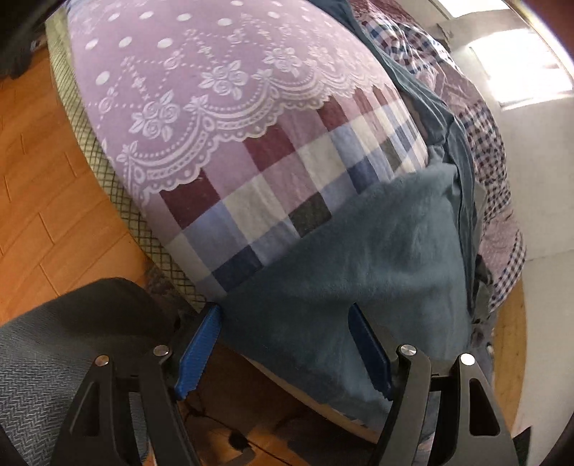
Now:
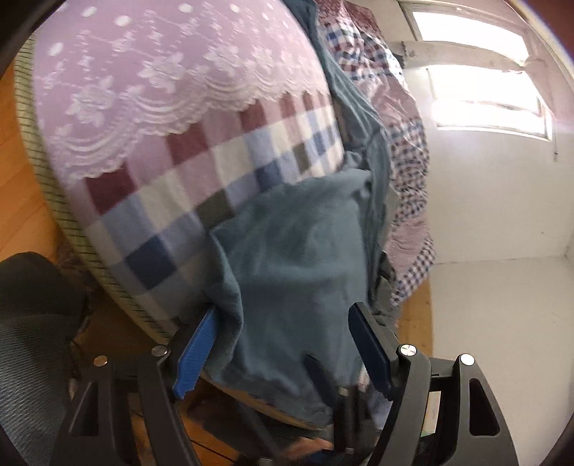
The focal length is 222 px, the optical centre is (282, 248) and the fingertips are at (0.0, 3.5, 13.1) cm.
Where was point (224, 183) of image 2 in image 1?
[317, 186]
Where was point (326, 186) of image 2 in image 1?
[421, 183]
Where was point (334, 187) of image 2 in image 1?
[429, 183]
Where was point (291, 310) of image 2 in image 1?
[399, 322]
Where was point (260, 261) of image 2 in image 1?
[367, 269]
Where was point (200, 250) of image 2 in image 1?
[300, 261]
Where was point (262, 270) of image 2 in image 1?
[369, 278]
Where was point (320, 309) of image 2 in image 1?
[426, 319]
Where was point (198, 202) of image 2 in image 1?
[292, 208]
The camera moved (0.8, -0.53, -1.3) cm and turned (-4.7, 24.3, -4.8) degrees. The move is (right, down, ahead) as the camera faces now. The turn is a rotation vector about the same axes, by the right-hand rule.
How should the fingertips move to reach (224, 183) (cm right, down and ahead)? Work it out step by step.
Same point in image 1: (317, 186)
Lens distortion: too large to triangulate
Depth ≈ 12.5 cm
Right of the camera ≈ -3.5 cm
Down from the camera ≈ -3.9 cm
Offset = (right, down, depth) - fingertips = (-3.5, -3.9, 12.5) - (0.0, 3.5, 13.1) = (-3.5, -7.4, -0.6) cm
Is that point where the fingertips would close? no
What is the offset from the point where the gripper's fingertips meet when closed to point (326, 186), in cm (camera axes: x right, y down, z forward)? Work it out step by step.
Same point in image 1: (421, 183)
Lens distortion: too large to triangulate
Depth ≈ 18.9 cm
Right of the camera ≈ 3.9 cm
Down from the camera ≈ -5.5 cm
Offset = (right, down, depth) - fingertips = (3.9, -5.5, 18.9) - (0.0, 3.5, 13.1) = (3.9, -9.0, 5.8) cm
Is that point where the fingertips would close? no
